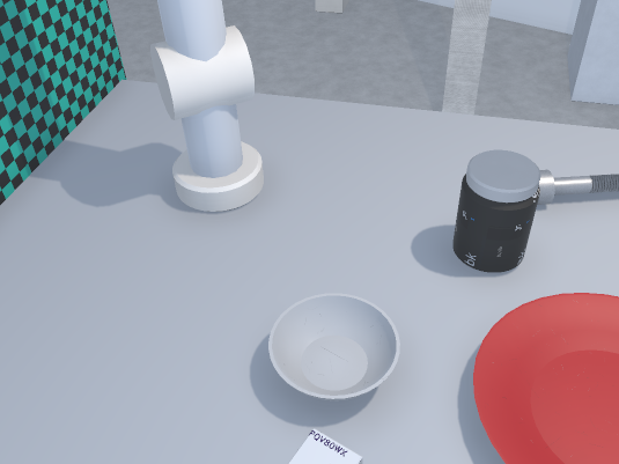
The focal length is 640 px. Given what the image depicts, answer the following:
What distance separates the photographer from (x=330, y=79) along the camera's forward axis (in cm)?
268.5

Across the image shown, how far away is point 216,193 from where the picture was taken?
70.2 cm

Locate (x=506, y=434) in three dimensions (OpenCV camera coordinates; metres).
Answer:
(0.149, 0.153, 0.490)

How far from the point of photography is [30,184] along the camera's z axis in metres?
0.776

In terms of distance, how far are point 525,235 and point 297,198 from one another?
0.257 meters

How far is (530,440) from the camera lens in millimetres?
496

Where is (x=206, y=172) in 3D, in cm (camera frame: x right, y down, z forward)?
(-11.6, -6.6, 71.1)

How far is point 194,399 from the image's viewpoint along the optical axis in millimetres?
542

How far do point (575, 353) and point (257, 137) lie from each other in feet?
1.534

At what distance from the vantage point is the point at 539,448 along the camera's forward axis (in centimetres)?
49.2

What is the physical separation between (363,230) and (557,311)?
0.698 ft

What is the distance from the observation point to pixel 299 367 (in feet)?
1.826

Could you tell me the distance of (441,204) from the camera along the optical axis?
0.720m
